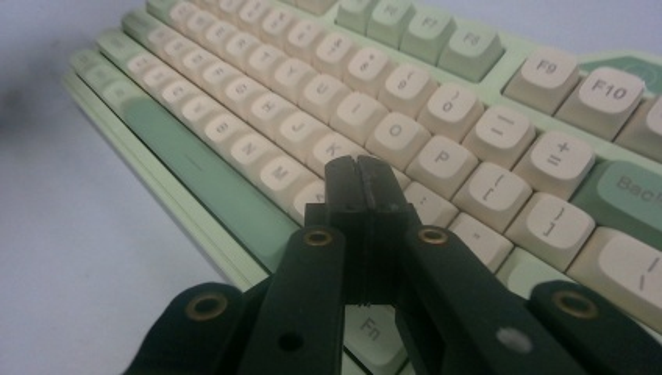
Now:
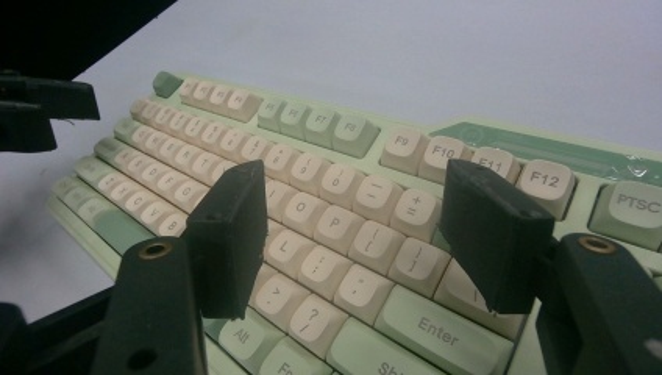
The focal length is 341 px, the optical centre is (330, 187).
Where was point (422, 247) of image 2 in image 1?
[564, 208]
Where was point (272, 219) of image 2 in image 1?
[352, 141]
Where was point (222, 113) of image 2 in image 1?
[287, 0]
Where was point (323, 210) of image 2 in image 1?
[427, 139]
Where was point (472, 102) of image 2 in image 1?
[604, 39]
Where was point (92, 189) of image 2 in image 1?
[119, 70]
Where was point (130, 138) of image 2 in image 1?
[167, 14]
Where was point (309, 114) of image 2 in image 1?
[414, 15]
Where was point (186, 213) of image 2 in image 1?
[238, 115]
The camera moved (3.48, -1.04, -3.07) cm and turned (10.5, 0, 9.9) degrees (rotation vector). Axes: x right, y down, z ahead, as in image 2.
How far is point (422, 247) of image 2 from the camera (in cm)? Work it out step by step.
In image 1: (564, 208)
Lens distortion: small
With the camera's turn undone = (564, 208) rotated by (-10.5, 0, -9.9) degrees = (574, 230)
Parallax in x = 574 - 422 = 152 px
Pixels from centre = 574 - 330 = 244 px
Depth = (focal length * move right - pixels from centre * move ahead) / parallax = (341 * 3.48 - 244 * (-3.07)) / 152 = (1186.68 - (-749.08)) / 152 = 1935.76 / 152 = 12.7 cm
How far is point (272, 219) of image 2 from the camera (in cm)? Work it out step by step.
In image 1: (352, 141)
Lens distortion: small
With the camera's turn undone = (352, 141) rotated by (-10.5, 0, -9.9) degrees = (349, 200)
Parallax in x = 349 - 272 = 77 px
Pixels from centre = 349 - 330 = 19 px
Depth = (focal length * move right - pixels from centre * move ahead) / parallax = (341 * 3.48 - 19 * (-3.07)) / 77 = (1186.68 - (-58.33)) / 77 = 1245.01 / 77 = 16.2 cm
